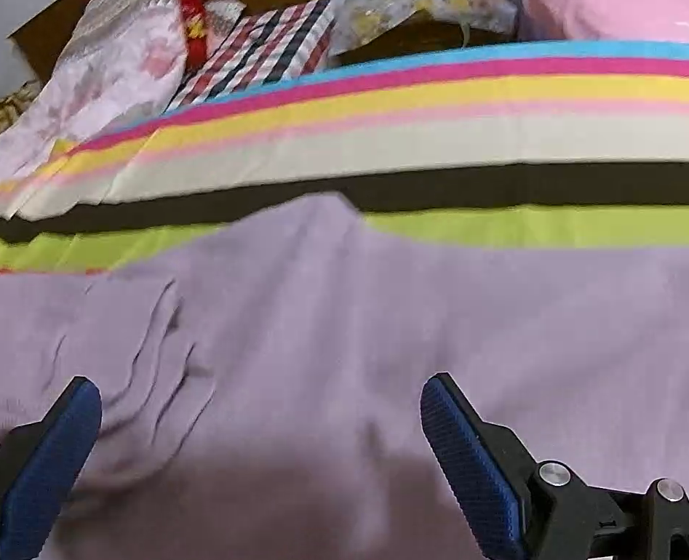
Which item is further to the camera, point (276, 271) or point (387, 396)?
point (276, 271)

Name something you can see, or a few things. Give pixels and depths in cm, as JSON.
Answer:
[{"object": "lilac knit pants", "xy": [406, 364], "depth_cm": 16.1}, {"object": "floral quilt", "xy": [86, 89], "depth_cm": 115.1}, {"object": "striped bedsheet", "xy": [479, 145], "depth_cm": 26.7}]

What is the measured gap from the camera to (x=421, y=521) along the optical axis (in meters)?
0.124

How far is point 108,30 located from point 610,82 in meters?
1.395

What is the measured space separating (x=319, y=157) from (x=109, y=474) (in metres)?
0.239

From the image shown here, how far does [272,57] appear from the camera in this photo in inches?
41.66

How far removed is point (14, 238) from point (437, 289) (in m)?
0.434

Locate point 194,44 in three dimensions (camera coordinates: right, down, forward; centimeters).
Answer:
(-41.5, -69.5, 113.9)

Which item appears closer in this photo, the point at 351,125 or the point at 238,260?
the point at 238,260

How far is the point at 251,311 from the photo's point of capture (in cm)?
20.1

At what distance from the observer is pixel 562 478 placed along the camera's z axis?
0.236 feet

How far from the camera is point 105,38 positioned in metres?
1.119

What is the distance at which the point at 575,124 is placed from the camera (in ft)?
0.838

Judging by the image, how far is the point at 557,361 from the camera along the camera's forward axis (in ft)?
0.464

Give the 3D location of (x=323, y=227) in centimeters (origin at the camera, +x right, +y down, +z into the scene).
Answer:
(-1.0, -2.6, 22.2)

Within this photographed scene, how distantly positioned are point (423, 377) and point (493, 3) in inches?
44.43

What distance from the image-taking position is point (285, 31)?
1.182m

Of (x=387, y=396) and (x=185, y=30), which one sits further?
(x=185, y=30)
